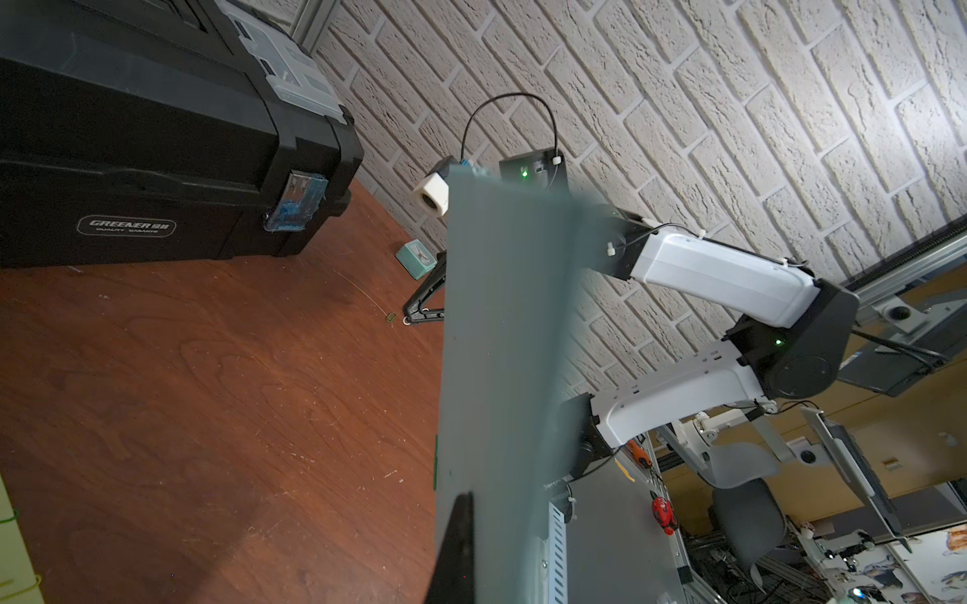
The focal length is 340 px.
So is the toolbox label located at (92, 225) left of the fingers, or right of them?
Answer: Left
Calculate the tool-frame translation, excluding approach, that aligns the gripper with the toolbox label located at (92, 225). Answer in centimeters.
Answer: Left: 28.7 centimeters, up: 2.8 centimeters
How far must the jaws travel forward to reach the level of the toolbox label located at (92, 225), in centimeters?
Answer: 19.2 centimeters
